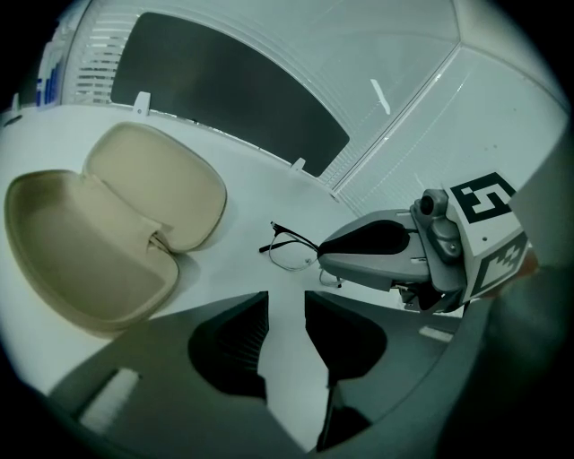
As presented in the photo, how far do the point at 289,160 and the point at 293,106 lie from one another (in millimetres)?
197

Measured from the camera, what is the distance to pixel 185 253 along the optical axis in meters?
0.098

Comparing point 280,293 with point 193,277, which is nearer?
point 193,277

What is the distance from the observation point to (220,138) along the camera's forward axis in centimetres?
31.4

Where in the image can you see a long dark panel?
(233, 85)

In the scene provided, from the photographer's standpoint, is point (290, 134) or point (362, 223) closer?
point (362, 223)

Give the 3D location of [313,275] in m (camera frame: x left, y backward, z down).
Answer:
(-0.035, -0.170, 0.065)

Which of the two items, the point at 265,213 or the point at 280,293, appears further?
the point at 265,213

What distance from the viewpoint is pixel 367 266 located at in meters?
0.100

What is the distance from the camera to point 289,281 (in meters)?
0.142

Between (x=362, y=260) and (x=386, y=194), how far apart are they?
0.739 meters

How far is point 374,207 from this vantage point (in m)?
0.677

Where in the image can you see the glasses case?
[117,234]

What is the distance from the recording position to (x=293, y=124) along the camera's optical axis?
38.8 centimetres

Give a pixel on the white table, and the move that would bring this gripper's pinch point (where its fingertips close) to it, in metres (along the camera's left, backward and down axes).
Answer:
[255, 193], offset (0.063, -0.117, -0.111)

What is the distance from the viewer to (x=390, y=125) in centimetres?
55.8

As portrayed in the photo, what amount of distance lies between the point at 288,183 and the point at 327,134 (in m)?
0.310

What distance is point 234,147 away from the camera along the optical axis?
32.4cm

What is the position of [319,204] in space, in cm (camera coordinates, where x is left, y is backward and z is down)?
(-9.8, -39.3, -6.4)

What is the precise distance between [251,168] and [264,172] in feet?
0.118
